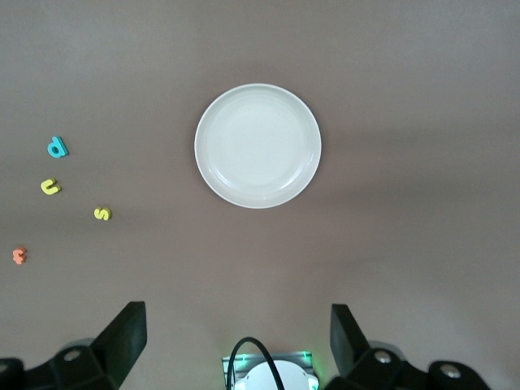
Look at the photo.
To get the beige plate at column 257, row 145 straight ahead of the gripper, up or down in its camera view? Answer: up
In the approach direction, what's the distance between the fingertips and the beige plate? Roughly is fine. Say it as you would aloud. Answer: thirty-six centimetres
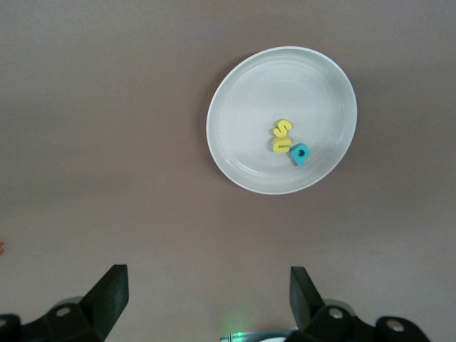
To get the beige plate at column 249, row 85 straight ahead of the gripper, up or down in its camera view? Answer: up
In the approach direction, what's the distance between the fingertips and the beige plate? Roughly is fine. Say it as you would aloud. Answer: twenty centimetres
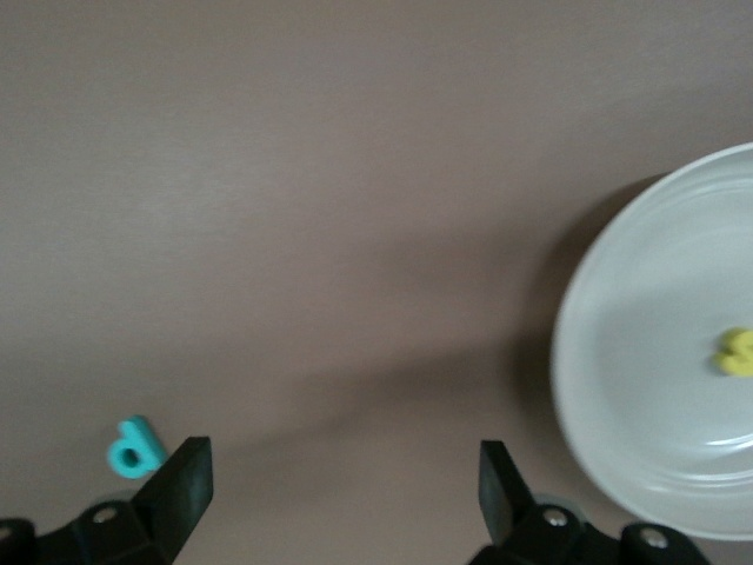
In the approach direction, what's the distance between the fingertips and the beige plate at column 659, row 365? Roughly is fine. Say it as you would aloud. Answer: seven centimetres
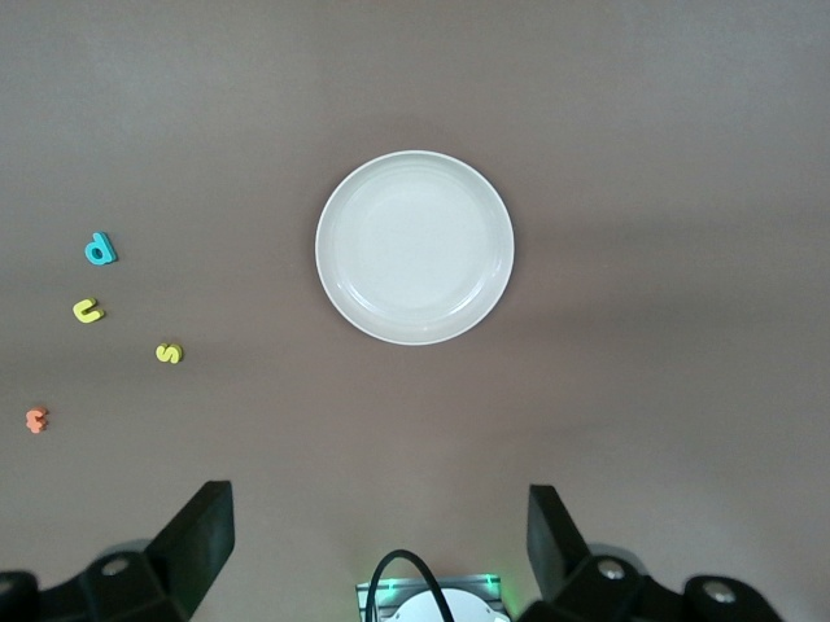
In the approach direction, what's the distance between the fingertips and the beige plate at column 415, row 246? Roughly is fine. Say it as you would aloud. Answer: thirty-seven centimetres
